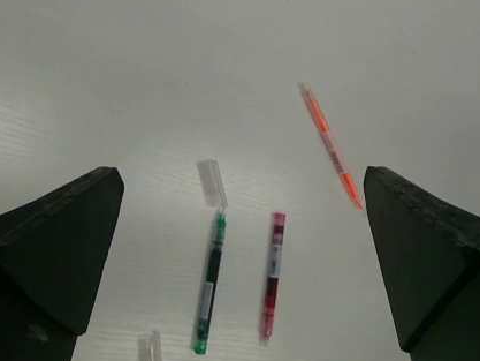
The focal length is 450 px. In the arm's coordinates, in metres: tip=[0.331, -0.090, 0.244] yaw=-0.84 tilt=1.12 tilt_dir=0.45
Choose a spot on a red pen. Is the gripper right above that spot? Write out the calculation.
Red pen: pixel (280, 217)
Spot straight below the gripper: (103, 187)
Gap right in the image ≈ 0.162 m
Gap up in the image ≈ -0.026 m
Image right, in the arm's axes = (cos(yaw), sin(yaw)) = (cos(-0.84), sin(-0.84)) = (0.667, -0.745)
Image up, in the arm's axes = (-sin(yaw), cos(yaw)) = (0.745, 0.667)
Move = gap right · image right + gap up · image up = 0.162 · (0.667, -0.745) + (-0.026) · (0.745, 0.667) = (0.089, -0.138) m
Target = tip + move = (0.331, -0.090) + (0.089, -0.138) = (0.420, -0.228) m
Length of the move = √(0.089² + (-0.138)²) = 0.164 m
Lined up (within 0.02 m)? 0.164 ≥ 0.02, so no
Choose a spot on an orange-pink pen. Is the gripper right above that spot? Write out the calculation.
Orange-pink pen: pixel (310, 100)
Spot straight below the gripper: (103, 187)
Gap right in the image ≈ 0.196 m
Gap up in the image ≈ 0.089 m
Image right, in the arm's axes = (cos(yaw), sin(yaw)) = (cos(-0.84), sin(-0.84)) = (0.667, -0.745)
Image up, in the arm's axes = (-sin(yaw), cos(yaw)) = (0.745, 0.667)
Move = gap right · image right + gap up · image up = 0.196 · (0.667, -0.745) + 0.089 · (0.745, 0.667) = (0.197, -0.087) m
Target = tip + move = (0.331, -0.090) + (0.197, -0.087) = (0.528, -0.177) m
Length of the move = √(0.197² + (-0.087)²) = 0.215 m
Lined up (within 0.02 m)? 0.215 ≥ 0.02, so no
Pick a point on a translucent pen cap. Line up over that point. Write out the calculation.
Translucent pen cap: pixel (211, 179)
Spot straight below the gripper: (103, 187)
Gap right in the image ≈ 0.091 m
Gap up in the image ≈ 0.009 m
Image right, in the arm's axes = (cos(yaw), sin(yaw)) = (cos(-0.84), sin(-0.84)) = (0.667, -0.745)
Image up, in the arm's axes = (-sin(yaw), cos(yaw)) = (0.745, 0.667)
Move = gap right · image right + gap up · image up = 0.091 · (0.667, -0.745) + 0.009 · (0.745, 0.667) = (0.067, -0.062) m
Target = tip + move = (0.331, -0.090) + (0.067, -0.062) = (0.398, -0.152) m
Length of the move = √(0.067² + (-0.062)²) = 0.091 m
Lined up before the move (within 0.02 m)? 0.091 ≥ 0.02, so no
